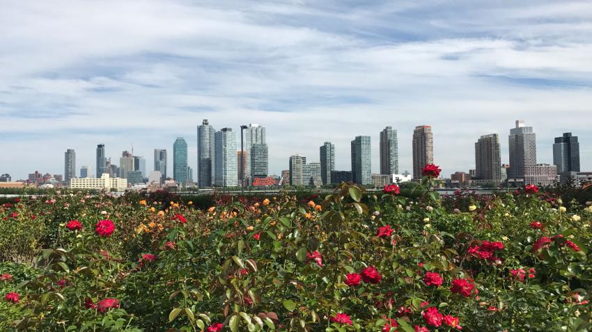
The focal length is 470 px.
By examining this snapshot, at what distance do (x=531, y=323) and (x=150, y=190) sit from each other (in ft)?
49.3

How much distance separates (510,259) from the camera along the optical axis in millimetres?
4211

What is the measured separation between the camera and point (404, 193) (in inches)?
615

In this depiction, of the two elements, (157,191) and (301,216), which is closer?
(301,216)

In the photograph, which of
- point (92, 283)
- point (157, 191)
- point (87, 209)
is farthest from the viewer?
point (157, 191)

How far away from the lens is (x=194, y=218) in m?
7.18

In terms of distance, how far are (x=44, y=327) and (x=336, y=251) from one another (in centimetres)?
202

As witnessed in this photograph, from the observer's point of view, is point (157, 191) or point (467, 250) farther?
point (157, 191)

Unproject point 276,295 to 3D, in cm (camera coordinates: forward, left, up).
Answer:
(335, 14, -92)

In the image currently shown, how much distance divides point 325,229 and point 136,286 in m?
1.57

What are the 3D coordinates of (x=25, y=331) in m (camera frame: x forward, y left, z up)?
(3.27, 1.89, -1.16)

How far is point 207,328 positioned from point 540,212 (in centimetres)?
470

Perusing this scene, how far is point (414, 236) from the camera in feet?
15.8

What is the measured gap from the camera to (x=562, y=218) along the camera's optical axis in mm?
5496

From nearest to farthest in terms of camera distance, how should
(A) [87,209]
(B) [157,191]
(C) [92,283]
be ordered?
(C) [92,283], (A) [87,209], (B) [157,191]

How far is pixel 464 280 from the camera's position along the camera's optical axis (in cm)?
310

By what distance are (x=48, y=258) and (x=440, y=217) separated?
4.47 metres

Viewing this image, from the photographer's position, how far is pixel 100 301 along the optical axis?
3137 millimetres

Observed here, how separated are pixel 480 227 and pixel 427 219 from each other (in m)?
0.68

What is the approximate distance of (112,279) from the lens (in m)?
3.74

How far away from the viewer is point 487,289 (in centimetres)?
341

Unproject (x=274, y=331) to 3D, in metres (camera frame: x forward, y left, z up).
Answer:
(2.79, 0.13, -0.99)

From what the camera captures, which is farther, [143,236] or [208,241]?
[143,236]
